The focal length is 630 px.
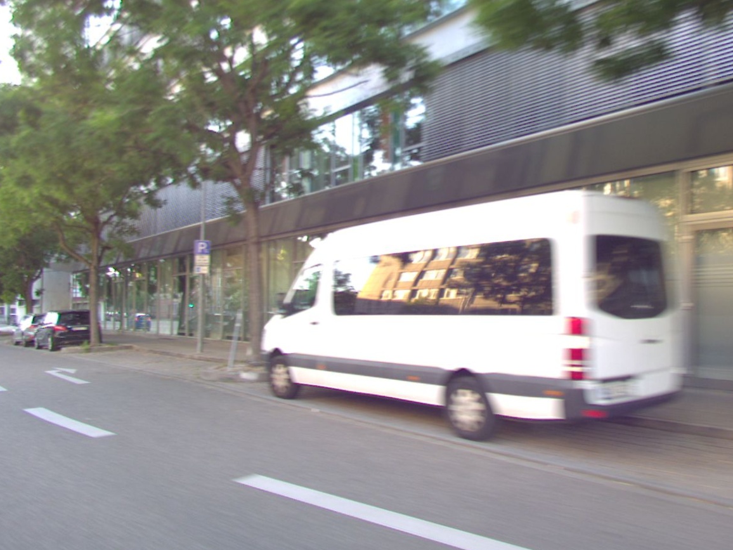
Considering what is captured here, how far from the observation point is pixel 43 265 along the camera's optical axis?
3363 cm

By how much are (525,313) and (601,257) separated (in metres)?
0.92

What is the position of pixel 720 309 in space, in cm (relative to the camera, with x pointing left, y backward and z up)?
(-533, -901, -50)

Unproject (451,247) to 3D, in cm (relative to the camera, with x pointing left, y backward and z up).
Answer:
(-98, -716, 31)

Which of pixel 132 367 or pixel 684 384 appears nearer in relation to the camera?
pixel 684 384

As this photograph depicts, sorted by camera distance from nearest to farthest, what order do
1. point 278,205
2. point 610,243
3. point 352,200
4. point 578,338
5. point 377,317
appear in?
point 578,338 < point 610,243 < point 377,317 < point 352,200 < point 278,205

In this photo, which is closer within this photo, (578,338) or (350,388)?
(578,338)

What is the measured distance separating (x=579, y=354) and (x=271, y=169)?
9.84 meters

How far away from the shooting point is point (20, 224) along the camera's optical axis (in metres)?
21.0

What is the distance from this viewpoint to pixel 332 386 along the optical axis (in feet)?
29.5

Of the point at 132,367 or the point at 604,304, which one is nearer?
the point at 604,304

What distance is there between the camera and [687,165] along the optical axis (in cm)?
973

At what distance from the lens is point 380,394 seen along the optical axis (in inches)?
314

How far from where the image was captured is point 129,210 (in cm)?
2663

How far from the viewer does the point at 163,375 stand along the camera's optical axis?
1444 centimetres

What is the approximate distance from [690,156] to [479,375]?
5.45 metres

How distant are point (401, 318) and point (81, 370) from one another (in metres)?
12.2

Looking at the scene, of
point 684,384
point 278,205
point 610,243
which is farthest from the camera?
point 278,205

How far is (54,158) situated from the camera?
10338mm

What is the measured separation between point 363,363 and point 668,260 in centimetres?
401

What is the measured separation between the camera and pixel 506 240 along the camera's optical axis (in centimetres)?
648

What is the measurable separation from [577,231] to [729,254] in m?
5.21

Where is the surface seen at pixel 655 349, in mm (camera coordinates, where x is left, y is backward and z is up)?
(-2887, -6027, -715)
